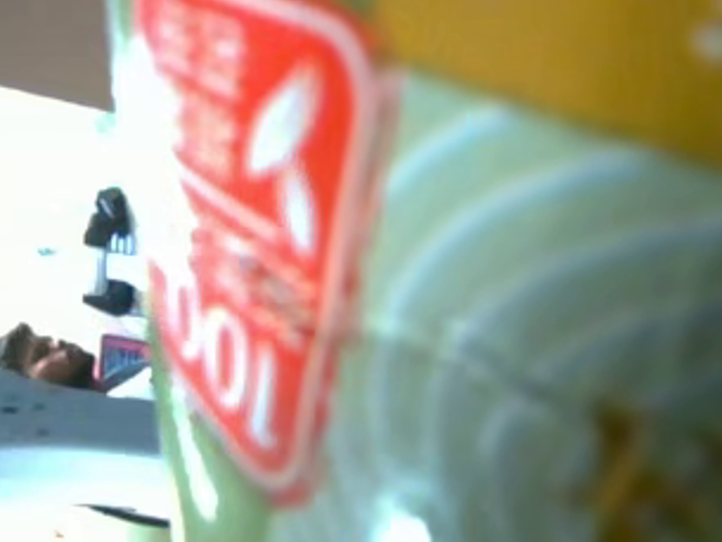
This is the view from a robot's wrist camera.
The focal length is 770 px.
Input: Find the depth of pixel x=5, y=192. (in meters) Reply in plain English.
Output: The camera is 2.77 metres from pixel x=5, y=192.
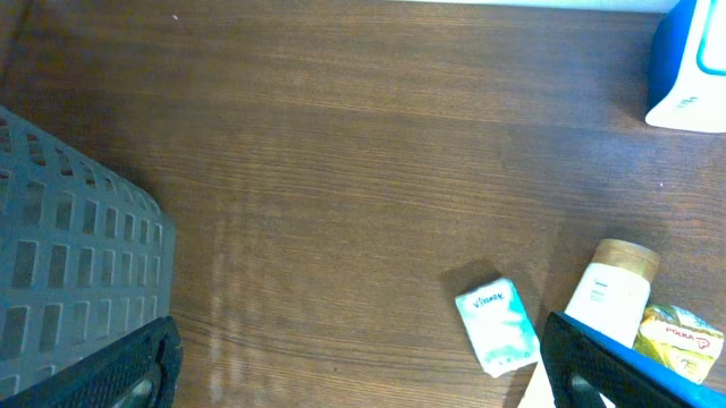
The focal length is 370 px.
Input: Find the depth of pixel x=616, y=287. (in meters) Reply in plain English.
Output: The camera is 0.32 metres from pixel x=616, y=287.
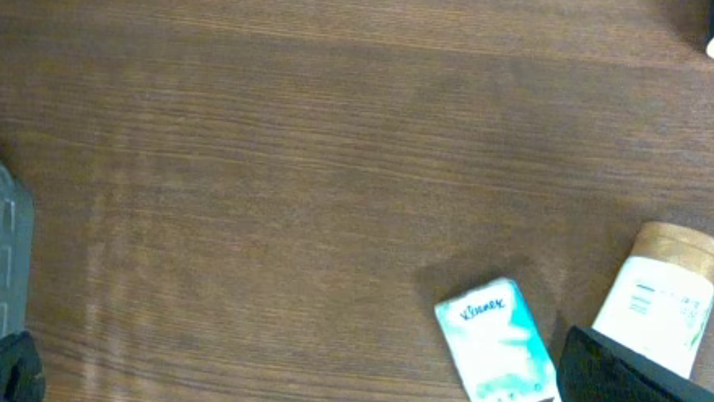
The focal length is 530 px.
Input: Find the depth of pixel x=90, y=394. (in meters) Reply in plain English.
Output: The camera is 0.36 metres from pixel x=90, y=394.
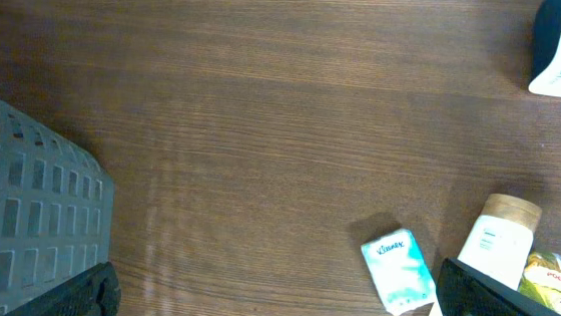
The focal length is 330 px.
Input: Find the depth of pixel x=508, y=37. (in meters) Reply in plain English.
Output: The camera is 0.41 metres from pixel x=508, y=37.
